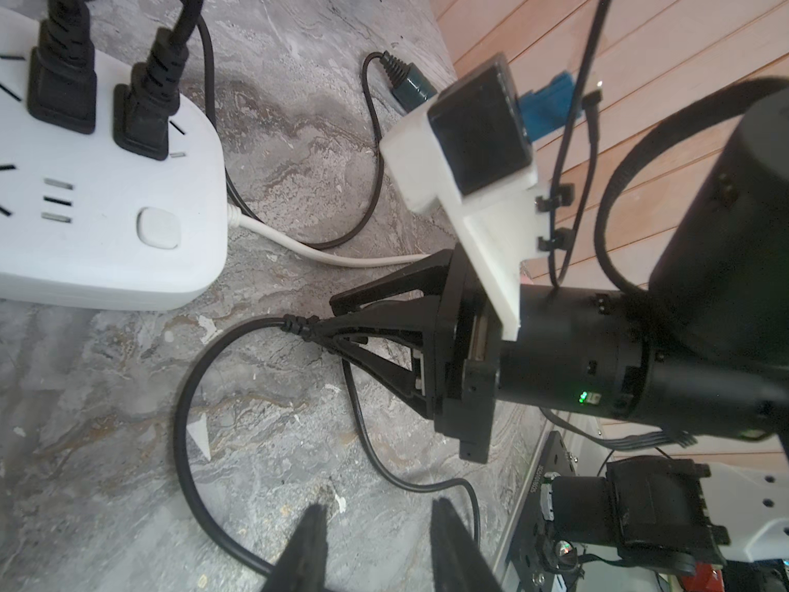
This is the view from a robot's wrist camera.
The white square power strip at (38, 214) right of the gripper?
No.

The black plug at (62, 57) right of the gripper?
No.

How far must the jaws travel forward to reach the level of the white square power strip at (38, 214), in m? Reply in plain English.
Ignoring sideways offset, the white square power strip at (38, 214) is ahead of the fingertips along the tool axis by 0.056 m.

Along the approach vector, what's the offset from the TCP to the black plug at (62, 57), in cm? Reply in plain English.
Counting only the direction the gripper points, the black plug at (62, 57) is ahead of the jaw tips by 7.4 cm.

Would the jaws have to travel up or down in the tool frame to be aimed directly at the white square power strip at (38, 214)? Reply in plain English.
In the gripper's frame, the vertical direction toward the white square power strip at (38, 214) is up.

